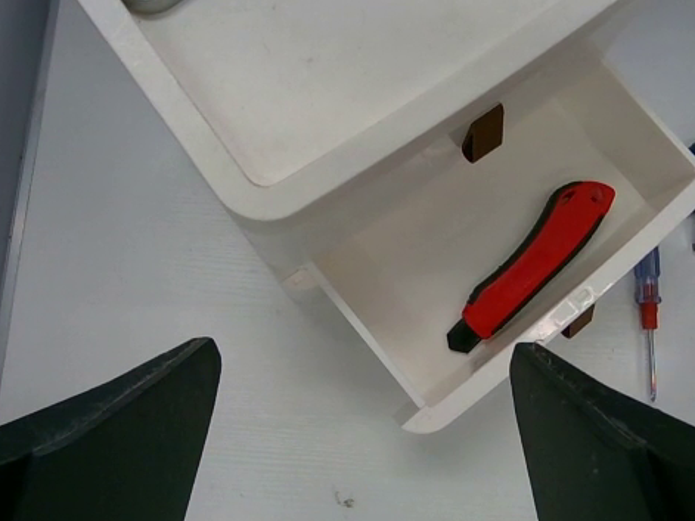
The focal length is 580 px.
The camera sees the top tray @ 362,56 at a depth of 27.5cm.
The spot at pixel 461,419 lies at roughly 46.6cm from the camera.
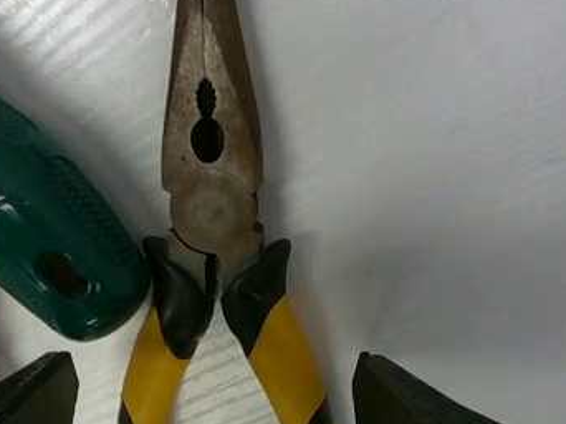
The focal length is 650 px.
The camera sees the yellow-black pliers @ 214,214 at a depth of 13.9cm.
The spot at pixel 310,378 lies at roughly 14.6cm from the camera.
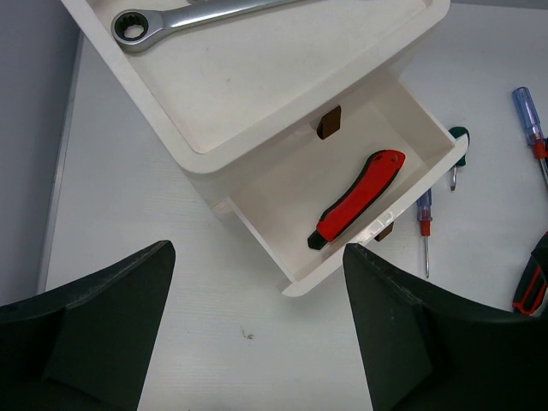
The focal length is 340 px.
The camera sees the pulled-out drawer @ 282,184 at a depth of 41.3cm.
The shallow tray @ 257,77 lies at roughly 26.9cm from the camera.
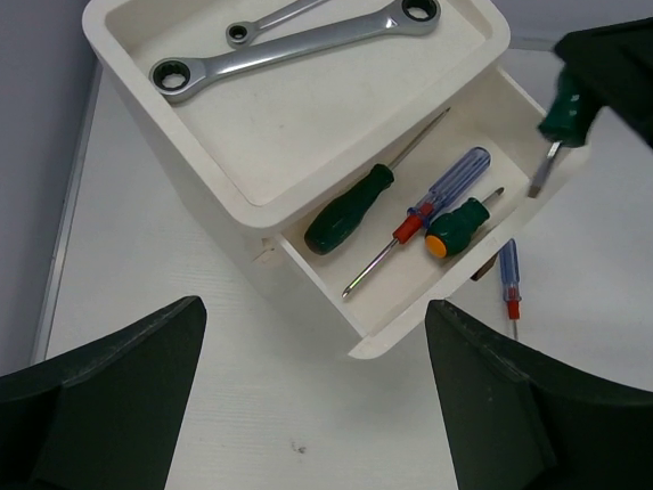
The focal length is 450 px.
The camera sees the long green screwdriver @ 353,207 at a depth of 36.2cm.
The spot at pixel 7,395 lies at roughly 6.7cm from the camera.
